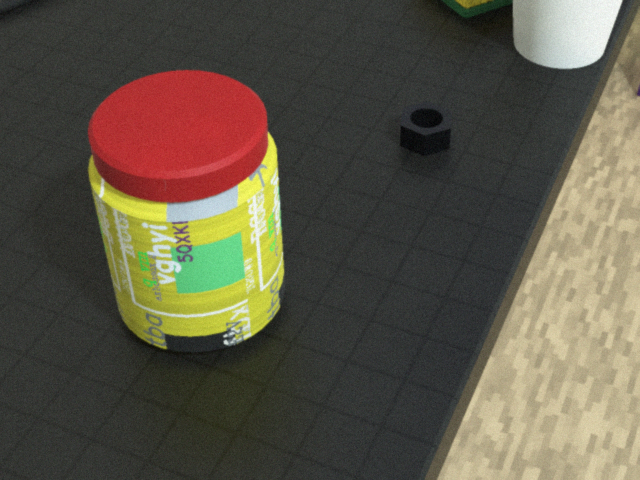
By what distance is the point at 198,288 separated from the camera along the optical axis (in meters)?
0.399

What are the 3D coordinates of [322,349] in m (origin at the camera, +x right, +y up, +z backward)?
(0.001, -0.046, -0.432)

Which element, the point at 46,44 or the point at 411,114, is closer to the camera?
the point at 411,114

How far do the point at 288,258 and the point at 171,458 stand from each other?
11.7cm

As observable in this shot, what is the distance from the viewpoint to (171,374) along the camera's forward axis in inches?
16.68

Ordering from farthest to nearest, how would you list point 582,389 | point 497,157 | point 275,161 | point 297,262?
point 582,389, point 497,157, point 297,262, point 275,161

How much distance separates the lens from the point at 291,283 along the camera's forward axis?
18.14 inches

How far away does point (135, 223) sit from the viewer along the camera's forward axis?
0.379 meters

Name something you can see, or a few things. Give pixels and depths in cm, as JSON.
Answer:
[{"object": "nut", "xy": [425, 128], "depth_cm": 52.0}]

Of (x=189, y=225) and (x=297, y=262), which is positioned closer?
(x=189, y=225)

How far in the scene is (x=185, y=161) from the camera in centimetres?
36.8

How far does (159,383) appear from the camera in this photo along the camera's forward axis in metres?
0.420

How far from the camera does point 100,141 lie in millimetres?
378

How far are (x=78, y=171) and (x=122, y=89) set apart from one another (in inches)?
5.14

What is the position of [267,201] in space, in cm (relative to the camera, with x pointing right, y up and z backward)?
(-2.0, 1.5, -39.6)

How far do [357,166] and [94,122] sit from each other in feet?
0.557

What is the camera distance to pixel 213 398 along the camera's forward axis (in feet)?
1.359

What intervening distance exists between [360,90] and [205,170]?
8.68 inches
